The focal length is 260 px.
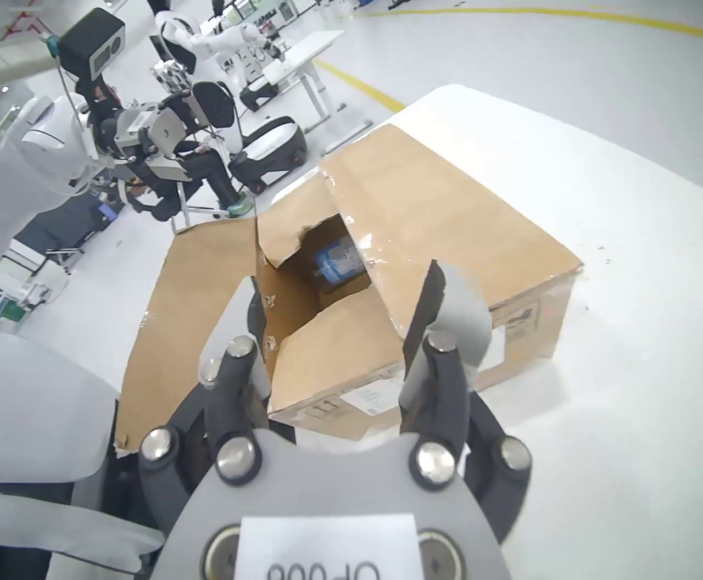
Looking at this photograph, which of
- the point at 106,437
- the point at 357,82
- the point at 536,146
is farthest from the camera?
the point at 357,82

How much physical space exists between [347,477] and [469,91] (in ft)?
2.585

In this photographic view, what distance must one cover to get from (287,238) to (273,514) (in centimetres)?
30.1

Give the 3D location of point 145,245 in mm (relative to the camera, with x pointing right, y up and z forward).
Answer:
(-2094, 373, 2718)

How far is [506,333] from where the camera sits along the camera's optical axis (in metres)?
0.187

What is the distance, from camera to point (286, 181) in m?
2.247

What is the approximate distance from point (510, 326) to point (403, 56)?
3399mm

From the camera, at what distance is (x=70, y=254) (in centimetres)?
341.8

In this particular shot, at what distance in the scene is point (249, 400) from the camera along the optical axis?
7.3 centimetres

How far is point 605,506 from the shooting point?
184mm

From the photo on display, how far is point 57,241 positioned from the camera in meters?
3.248

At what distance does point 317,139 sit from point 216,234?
2.392 meters

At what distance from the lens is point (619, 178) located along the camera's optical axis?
12.39 inches

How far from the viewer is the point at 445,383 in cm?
6.9

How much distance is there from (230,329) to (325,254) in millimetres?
312

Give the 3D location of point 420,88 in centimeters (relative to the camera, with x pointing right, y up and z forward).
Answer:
(61.2, 152.4, 201.1)

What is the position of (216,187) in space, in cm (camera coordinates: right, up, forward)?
(-98.8, 72.6, 202.2)

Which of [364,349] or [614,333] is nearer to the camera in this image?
[364,349]

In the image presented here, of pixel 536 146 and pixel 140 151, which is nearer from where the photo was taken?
pixel 140 151

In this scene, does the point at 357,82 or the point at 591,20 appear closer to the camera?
the point at 591,20

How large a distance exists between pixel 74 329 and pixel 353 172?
10.853 ft

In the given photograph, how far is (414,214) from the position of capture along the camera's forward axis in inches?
9.08

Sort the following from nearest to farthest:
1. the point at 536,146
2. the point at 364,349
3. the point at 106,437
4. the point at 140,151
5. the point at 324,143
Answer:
the point at 364,349
the point at 140,151
the point at 106,437
the point at 536,146
the point at 324,143
